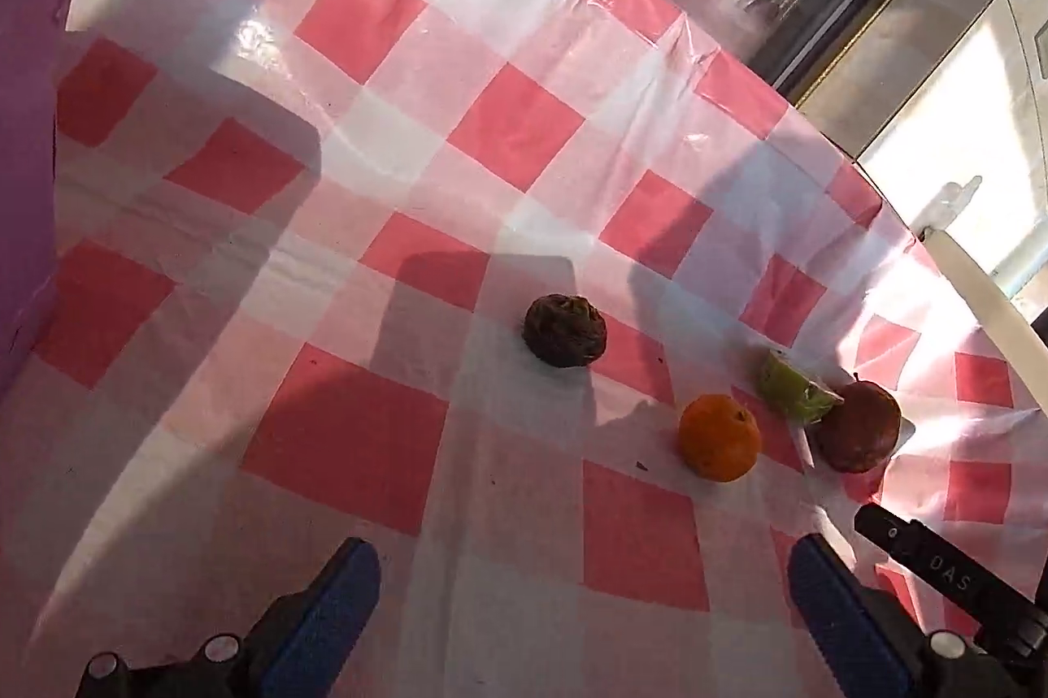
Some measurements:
Q1. Using clock directions with 12 straight ahead, is the small orange at <716, 430> nearer 9 o'clock or 3 o'clock for someone behind the camera facing the same way?
A1. 3 o'clock

Q2. Which vertical edge of the picture, right or left, is furthest from the small orange at <716, 430>?
A2. left

